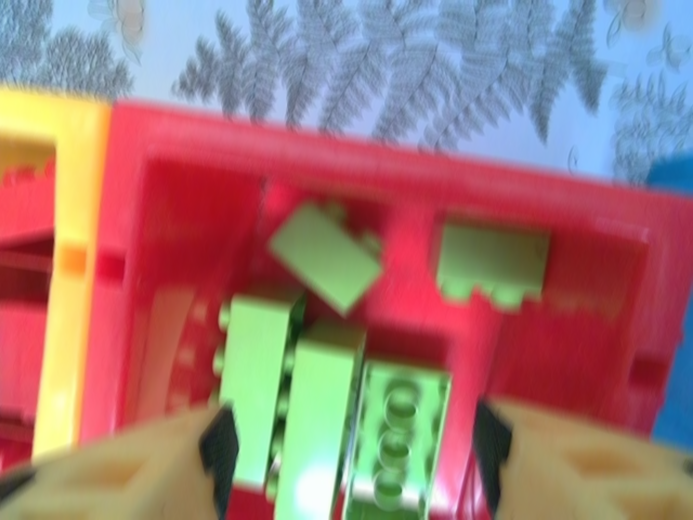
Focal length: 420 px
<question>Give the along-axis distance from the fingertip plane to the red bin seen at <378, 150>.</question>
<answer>1.4 cm.</answer>
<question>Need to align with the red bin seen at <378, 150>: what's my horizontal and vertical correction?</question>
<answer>0.4 cm right; 5.6 cm up.</answer>
